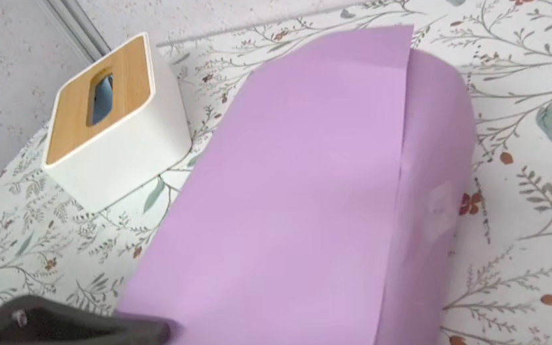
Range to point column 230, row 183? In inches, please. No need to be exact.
9
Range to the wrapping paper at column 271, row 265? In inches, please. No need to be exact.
7
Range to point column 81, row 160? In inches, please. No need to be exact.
16
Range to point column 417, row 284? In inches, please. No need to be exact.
7
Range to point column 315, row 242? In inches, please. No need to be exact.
7
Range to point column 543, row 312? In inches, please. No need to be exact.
8
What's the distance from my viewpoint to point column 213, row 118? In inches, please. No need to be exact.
18
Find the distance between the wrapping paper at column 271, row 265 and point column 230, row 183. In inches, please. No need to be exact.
2
